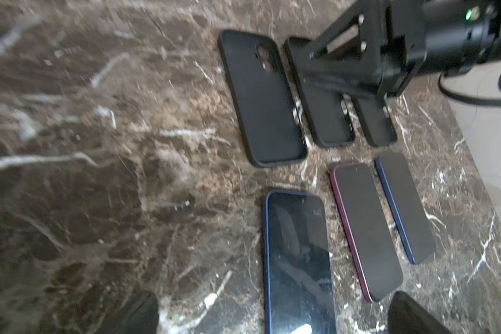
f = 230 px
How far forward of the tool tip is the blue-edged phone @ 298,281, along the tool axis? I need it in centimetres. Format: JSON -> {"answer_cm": 8.7}
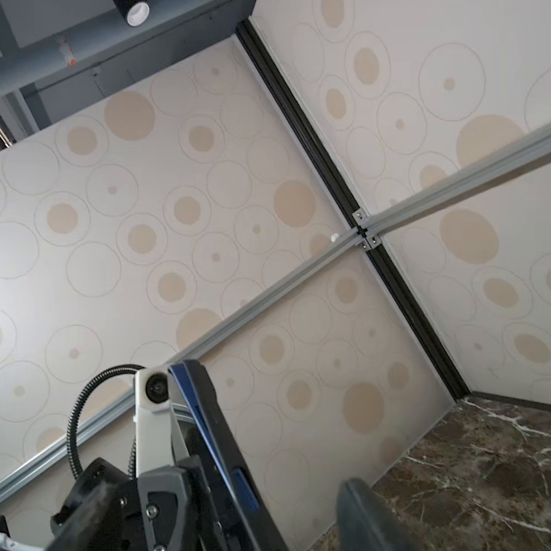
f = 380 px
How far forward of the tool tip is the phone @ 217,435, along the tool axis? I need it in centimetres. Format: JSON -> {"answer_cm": 5.5}
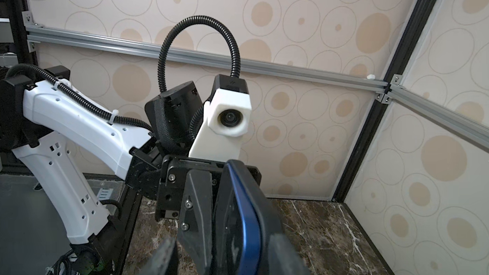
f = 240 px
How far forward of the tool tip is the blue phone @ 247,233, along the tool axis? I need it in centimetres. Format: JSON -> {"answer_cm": 0.5}
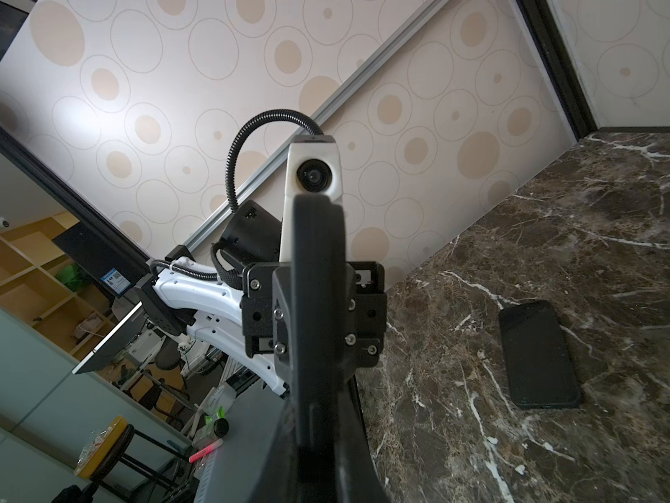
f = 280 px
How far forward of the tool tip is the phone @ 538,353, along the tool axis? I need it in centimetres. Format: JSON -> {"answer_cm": 21.9}
